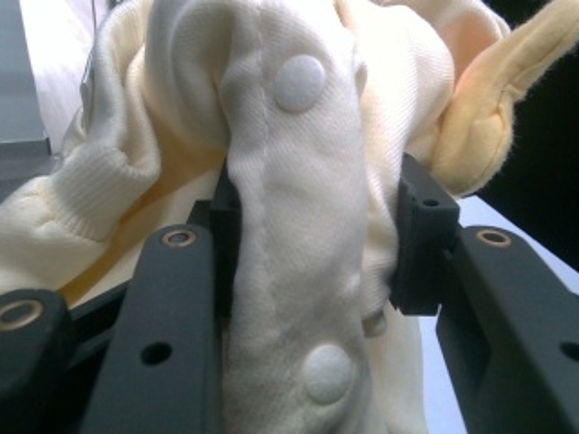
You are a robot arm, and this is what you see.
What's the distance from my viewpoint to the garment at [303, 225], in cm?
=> 8.0 cm
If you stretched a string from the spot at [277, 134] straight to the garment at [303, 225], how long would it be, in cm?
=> 2.0 cm
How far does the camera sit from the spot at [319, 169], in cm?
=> 8.1 cm
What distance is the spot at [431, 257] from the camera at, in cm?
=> 8.6 cm
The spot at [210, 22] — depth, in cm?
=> 8.6 cm
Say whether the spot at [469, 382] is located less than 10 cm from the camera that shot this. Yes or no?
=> Yes
